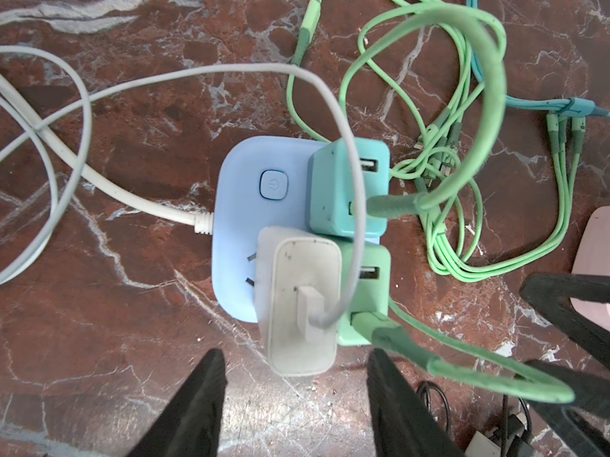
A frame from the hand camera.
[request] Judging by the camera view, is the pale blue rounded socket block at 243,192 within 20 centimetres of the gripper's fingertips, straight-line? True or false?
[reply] True.
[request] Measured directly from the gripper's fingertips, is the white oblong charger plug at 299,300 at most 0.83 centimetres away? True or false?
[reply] False.
